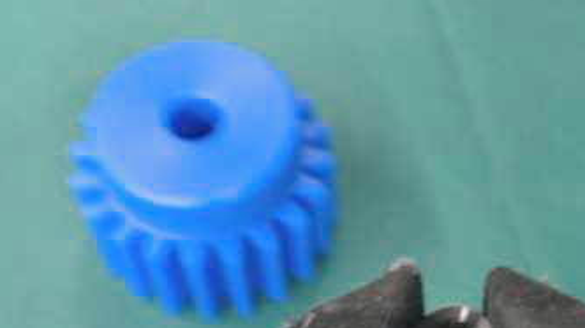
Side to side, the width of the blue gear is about 0.064 m.
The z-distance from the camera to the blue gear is 0.269 m.
